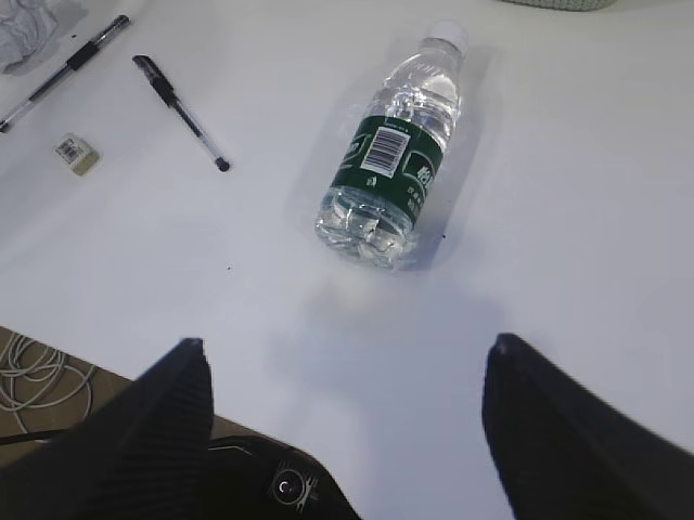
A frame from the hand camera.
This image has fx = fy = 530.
Along the approach direction, how far is the bottle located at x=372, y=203 past the fingertips in millimeters?
Answer: around 198mm
left or right of the jaws: the black-grip pen located at x=159, y=83
Answer: left
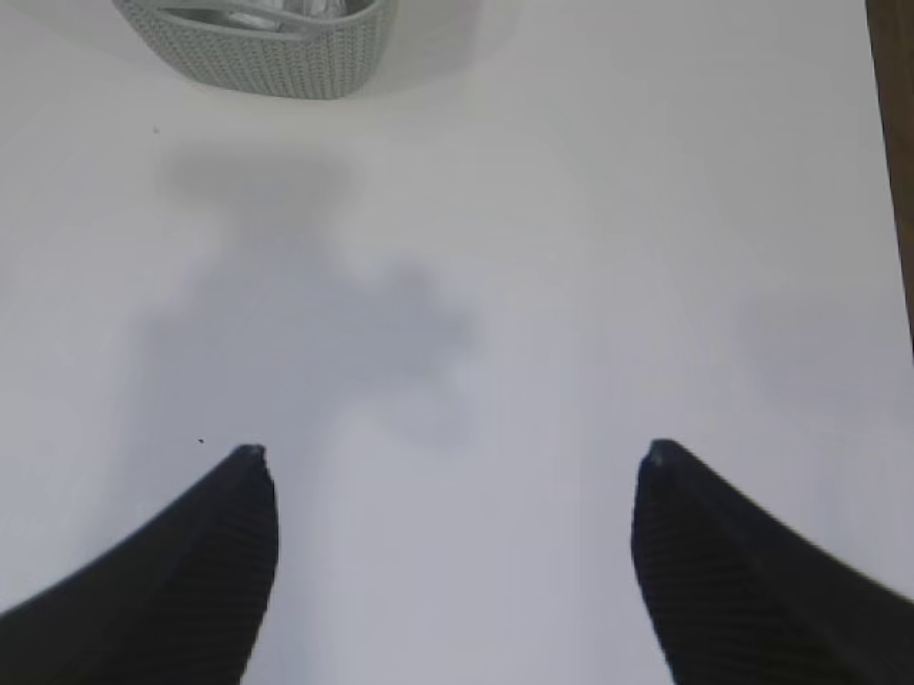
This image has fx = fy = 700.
Along the approach direction, how far is the basket located at x=319, y=57 past the fingertips in millimeters?
Answer: around 290mm
left or right of the jaws: the basket located at x=319, y=57
Answer: left
